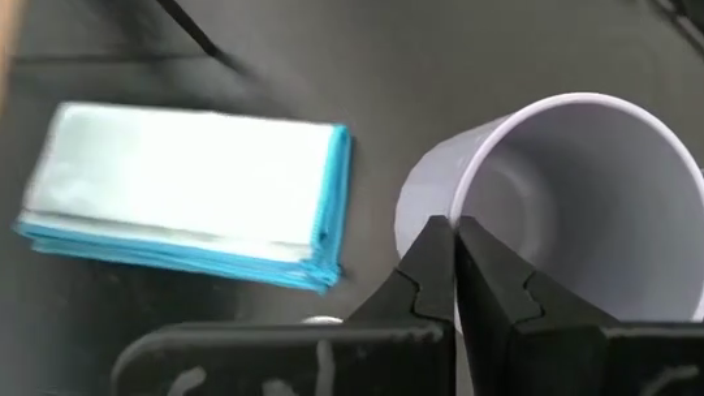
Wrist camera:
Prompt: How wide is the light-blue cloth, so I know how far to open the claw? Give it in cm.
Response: 10.4 cm, roughly.

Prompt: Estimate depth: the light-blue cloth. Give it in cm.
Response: I'd estimate 26.9 cm.

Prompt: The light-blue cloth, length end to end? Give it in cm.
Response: Somewhere around 20.7 cm.

